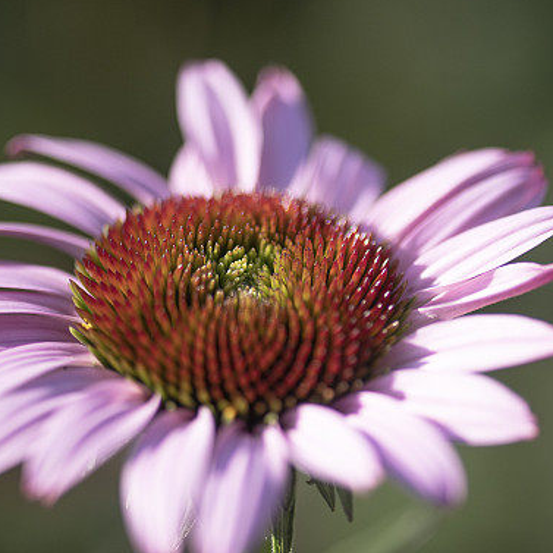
Q: How far away from the viewer does the flower head near (226, 320) sit? Use a full sentence.
A: From the lens, the flower head near (226, 320) is about 7.0 in away.
Q: In three-dimensional space, how far apart are the flower center disc near (241, 301) and the green sepal near (283, 536)? Use a full sentence.
A: The distance from the flower center disc near (241, 301) to the green sepal near (283, 536) is 1.2 in.
Q: what is distance of the green sepal near (283, 536) to the camera
Use a full sentence.
A: Measured from the camera, the green sepal near (283, 536) is 6.3 in away.
Q: I'm checking: the flower center disc near (241, 301) further than 4 in from the camera?
A: yep
Q: Quick one: depth of the spot at pixel (277, 122)? Use a full sentence.
A: The spot at pixel (277, 122) sits 8.5 in from the camera.
